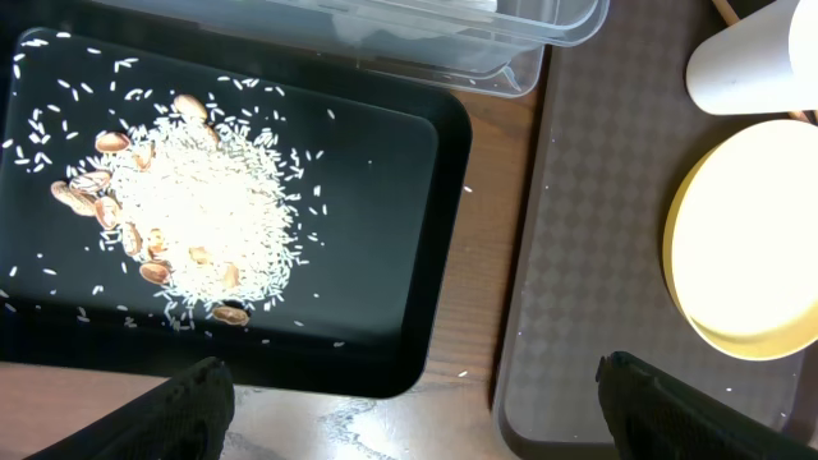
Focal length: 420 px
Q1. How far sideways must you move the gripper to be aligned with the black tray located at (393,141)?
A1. Left by 13 millimeters.

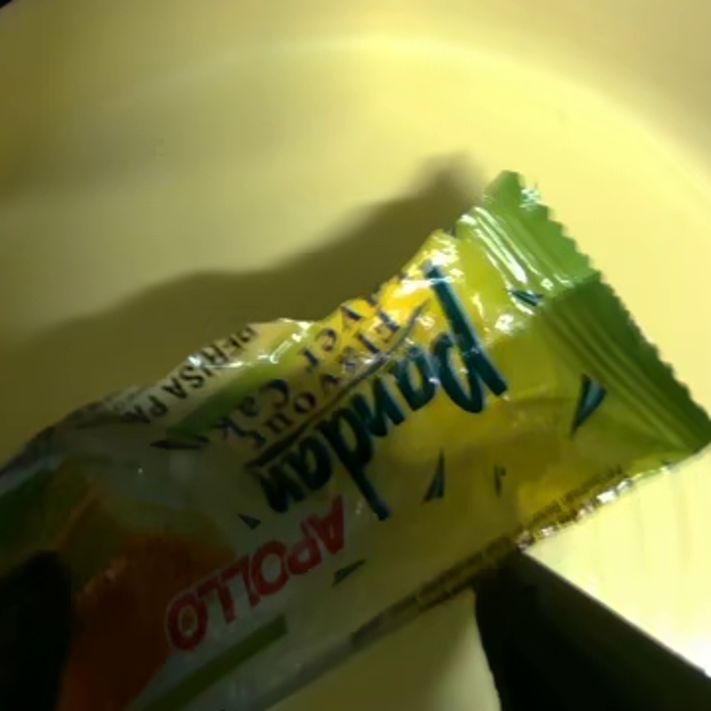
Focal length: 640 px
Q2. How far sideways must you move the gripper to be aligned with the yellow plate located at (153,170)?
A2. Left by 17 millimeters.

